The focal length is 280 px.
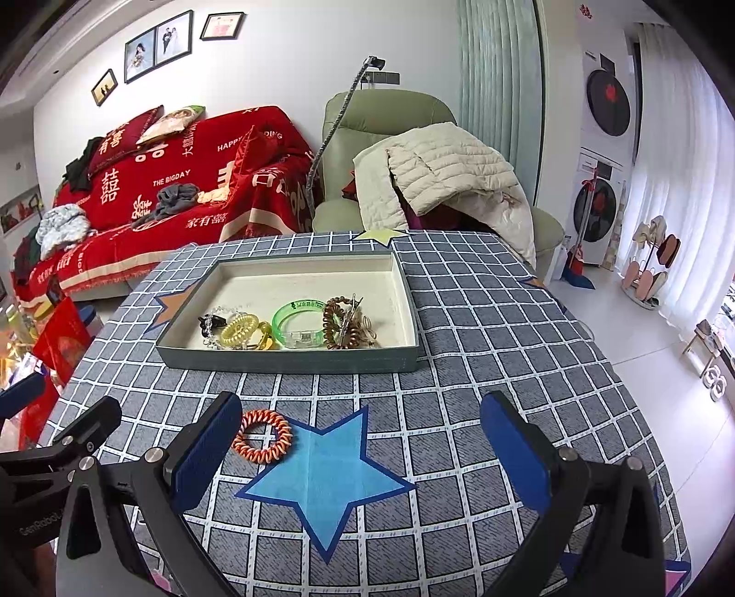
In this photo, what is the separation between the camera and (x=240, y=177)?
107.0 cm

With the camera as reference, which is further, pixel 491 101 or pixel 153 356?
pixel 491 101

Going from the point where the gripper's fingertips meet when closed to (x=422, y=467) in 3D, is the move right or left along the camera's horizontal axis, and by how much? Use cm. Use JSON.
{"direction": "right", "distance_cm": 4.9}

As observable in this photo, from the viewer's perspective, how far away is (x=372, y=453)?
0.688 ft

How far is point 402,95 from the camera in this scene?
1.152 m

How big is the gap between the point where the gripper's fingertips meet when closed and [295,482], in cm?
12.2

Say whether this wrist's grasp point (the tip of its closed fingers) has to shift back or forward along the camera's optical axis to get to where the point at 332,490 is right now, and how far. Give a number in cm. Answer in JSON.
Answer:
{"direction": "forward", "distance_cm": 5.5}

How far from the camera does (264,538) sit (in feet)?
0.483

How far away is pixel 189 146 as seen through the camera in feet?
4.279

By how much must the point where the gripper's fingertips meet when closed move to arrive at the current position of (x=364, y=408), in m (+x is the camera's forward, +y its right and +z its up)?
(0.117, 0.003, -0.049)

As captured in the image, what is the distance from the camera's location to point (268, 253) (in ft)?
1.673

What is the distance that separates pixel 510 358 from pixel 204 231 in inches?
46.64

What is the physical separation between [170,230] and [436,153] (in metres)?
1.135

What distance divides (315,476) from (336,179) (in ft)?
4.053

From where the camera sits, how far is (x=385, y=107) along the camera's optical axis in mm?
1153

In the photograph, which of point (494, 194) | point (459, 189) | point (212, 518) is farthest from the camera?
point (494, 194)

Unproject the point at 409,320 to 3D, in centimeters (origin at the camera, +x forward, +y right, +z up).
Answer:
(30.6, 5.5, -0.8)

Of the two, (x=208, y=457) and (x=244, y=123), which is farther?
(x=244, y=123)

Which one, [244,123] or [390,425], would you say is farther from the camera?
[244,123]

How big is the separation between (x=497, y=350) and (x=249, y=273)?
15.07 inches

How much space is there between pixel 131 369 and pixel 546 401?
48.8 cm

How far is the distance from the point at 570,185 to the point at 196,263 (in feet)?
5.430

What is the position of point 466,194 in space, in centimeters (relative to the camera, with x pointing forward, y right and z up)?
(74.2, 31.6, 35.3)

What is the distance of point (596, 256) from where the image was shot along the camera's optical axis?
1597 mm

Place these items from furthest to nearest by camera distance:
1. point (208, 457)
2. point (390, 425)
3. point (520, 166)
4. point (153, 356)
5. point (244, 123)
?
point (244, 123) > point (520, 166) > point (153, 356) > point (390, 425) > point (208, 457)

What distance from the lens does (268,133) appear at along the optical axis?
1.340 metres

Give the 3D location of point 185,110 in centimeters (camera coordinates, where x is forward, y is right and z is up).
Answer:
(124.2, -115.8, 135.5)
